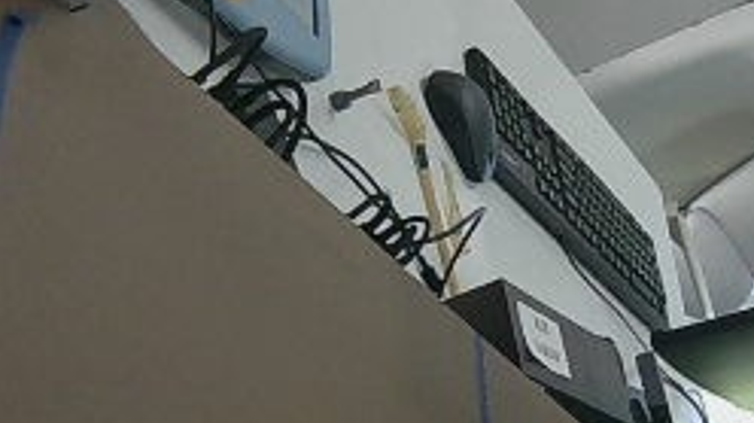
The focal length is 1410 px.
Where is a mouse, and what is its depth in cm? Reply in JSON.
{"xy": [454, 98], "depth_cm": 119.3}
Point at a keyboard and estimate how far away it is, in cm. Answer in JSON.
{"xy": [542, 174], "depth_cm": 129.9}
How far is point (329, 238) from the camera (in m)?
0.744
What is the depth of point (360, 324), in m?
0.739
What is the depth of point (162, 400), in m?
0.576
